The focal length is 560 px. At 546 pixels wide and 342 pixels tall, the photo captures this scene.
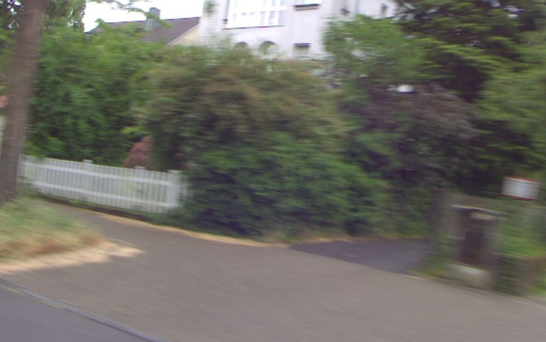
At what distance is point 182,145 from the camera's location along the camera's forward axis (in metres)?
10.9

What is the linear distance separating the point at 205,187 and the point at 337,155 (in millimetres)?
3655

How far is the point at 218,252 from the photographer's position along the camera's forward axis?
874 centimetres

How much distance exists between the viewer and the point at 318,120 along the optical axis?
36.0 ft

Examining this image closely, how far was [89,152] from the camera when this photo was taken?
43.6 feet

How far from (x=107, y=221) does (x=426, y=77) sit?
1041cm

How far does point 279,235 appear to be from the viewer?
10.3m

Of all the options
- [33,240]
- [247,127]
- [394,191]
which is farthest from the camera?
[394,191]

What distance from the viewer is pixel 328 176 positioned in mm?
11222

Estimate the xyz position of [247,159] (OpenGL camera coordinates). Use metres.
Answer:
(-0.46, 0.19, -10.10)

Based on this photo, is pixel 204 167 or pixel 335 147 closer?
pixel 204 167

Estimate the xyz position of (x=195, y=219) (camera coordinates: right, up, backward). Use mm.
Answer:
(-1482, -889, -10573)

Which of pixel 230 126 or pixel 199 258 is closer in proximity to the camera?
pixel 199 258

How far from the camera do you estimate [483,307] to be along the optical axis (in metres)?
7.23

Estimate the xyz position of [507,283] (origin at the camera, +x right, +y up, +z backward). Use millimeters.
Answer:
(3557, -1641, -8396)

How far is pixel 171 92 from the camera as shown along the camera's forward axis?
1160 centimetres

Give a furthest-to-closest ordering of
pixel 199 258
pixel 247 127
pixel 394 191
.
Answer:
1. pixel 394 191
2. pixel 247 127
3. pixel 199 258

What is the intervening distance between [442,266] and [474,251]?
792mm

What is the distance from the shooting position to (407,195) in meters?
14.8

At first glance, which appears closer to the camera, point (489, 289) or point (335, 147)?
point (489, 289)

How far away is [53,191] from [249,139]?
5.30 m

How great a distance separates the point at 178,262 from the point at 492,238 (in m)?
4.63

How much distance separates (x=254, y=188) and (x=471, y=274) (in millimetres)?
3949
